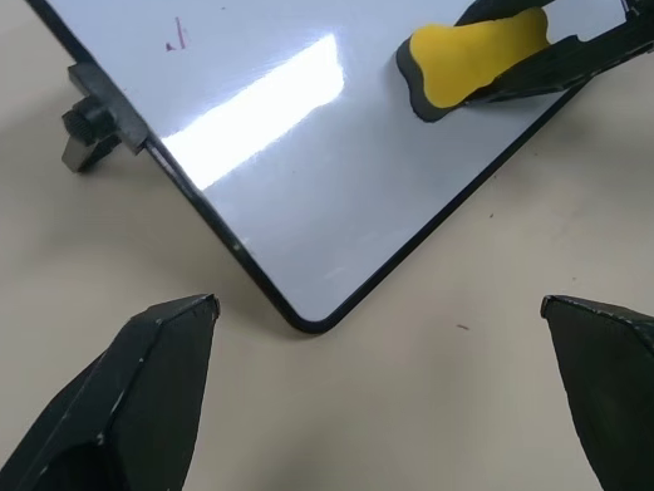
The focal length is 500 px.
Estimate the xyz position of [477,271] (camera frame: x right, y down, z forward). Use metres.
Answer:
(0.060, 0.011, 0.195)

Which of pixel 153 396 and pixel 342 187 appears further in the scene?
pixel 342 187

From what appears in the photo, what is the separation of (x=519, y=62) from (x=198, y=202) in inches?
5.38

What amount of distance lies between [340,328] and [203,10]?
0.390 ft

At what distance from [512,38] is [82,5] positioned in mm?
156

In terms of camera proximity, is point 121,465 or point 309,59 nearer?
point 121,465

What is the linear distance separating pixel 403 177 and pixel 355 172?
0.021 metres

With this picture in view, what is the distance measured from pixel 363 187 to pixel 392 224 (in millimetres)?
18

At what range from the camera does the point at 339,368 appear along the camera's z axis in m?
0.170

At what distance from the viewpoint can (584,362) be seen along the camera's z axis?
0.285 ft

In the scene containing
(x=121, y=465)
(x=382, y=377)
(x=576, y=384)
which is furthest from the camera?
(x=382, y=377)

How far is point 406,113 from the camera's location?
7.82 inches

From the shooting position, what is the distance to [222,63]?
6.72 inches

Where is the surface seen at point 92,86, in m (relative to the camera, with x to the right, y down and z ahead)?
(-0.071, -0.048, 0.153)

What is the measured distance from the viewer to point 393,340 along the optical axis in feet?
0.583

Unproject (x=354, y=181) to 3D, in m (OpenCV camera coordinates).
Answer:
(0.010, -0.023, 0.184)

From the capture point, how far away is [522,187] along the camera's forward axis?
218mm

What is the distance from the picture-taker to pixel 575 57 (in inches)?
7.26

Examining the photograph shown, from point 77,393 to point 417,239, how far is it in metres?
0.146

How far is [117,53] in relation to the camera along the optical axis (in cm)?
15.7

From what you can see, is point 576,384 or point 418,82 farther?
point 418,82

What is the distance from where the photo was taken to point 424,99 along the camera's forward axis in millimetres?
198

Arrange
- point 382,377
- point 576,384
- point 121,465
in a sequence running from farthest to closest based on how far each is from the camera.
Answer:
point 382,377 → point 576,384 → point 121,465
